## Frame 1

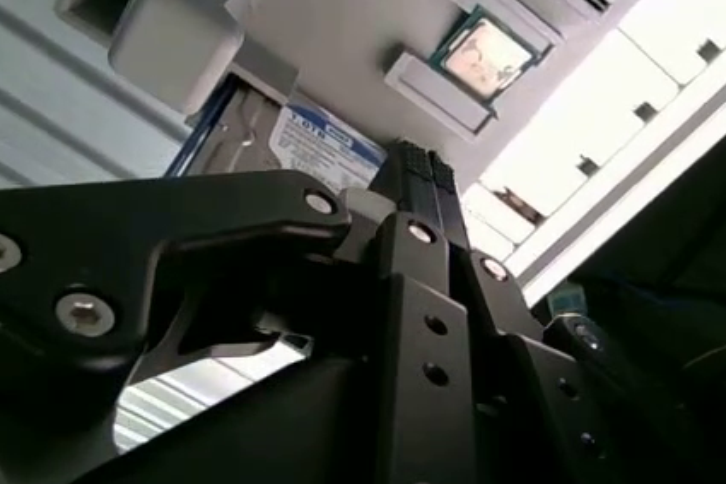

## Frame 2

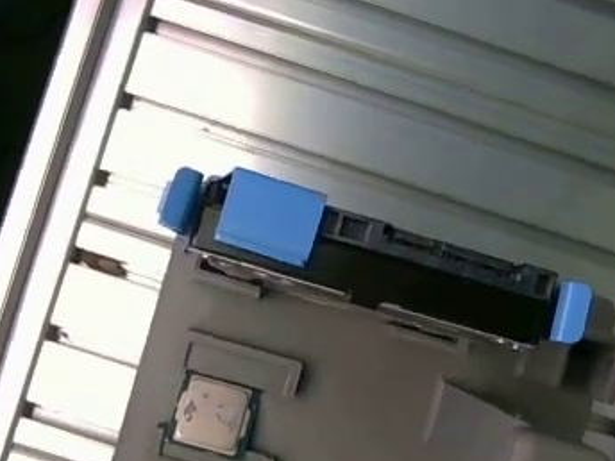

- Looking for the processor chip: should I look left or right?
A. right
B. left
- B.
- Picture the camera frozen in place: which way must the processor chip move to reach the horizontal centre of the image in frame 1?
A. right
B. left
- B.
